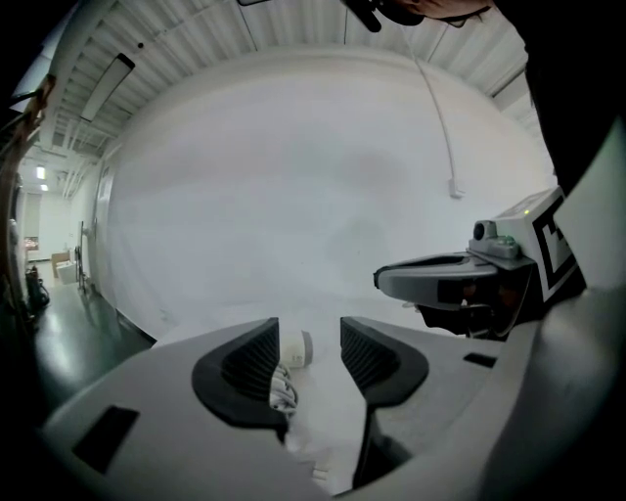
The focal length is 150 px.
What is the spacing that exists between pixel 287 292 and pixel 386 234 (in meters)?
0.533

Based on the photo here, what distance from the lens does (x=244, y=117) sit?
653 mm

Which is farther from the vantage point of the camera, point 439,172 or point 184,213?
point 184,213

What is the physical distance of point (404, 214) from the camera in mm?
607

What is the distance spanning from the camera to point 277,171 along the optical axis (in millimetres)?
653

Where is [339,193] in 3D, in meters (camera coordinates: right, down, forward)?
(0.126, -0.247, 0.631)

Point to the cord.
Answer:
[282, 387]

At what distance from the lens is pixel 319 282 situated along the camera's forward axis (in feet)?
2.156

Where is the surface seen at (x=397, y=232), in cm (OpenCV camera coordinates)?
(39.2, -7.2, 61.4)

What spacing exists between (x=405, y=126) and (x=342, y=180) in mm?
503

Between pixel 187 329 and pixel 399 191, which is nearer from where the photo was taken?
pixel 399 191

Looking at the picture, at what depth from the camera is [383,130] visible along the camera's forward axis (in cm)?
59.0

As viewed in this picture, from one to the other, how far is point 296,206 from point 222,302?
0.652 m

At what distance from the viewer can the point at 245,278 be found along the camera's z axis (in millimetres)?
692

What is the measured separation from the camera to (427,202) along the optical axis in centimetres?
59.0

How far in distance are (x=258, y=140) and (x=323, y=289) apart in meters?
0.830

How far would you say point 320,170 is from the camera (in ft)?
2.078
